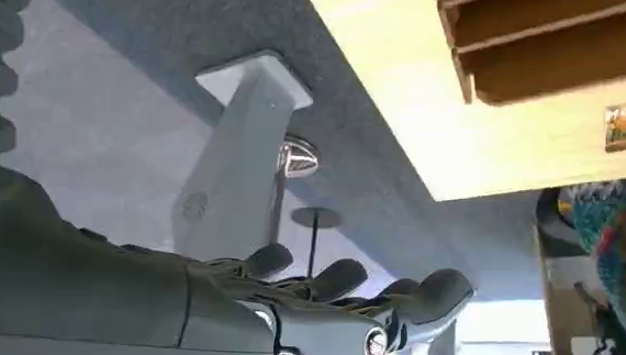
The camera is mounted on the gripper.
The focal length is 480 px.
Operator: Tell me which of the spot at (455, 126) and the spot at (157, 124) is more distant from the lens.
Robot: The spot at (157, 124).
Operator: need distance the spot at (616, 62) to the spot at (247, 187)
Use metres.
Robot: About 1.28 m.
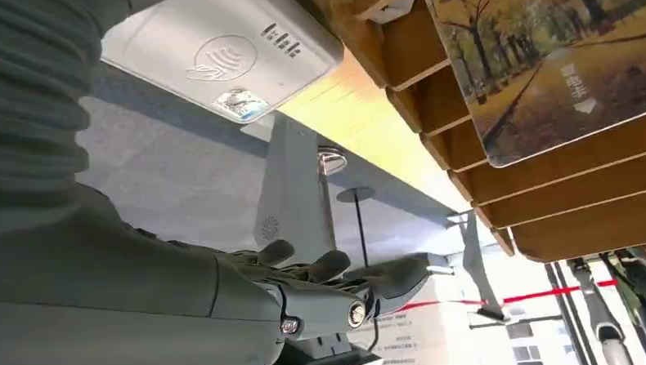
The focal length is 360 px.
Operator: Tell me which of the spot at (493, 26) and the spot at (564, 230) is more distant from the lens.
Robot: The spot at (564, 230).
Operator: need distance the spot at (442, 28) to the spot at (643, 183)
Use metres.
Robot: About 0.11 m.
